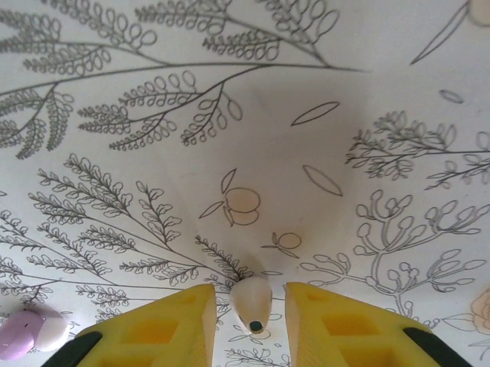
vertical distance from gripper axis to the whitish earbud (tool frame)? Answer: down by 0.1 cm
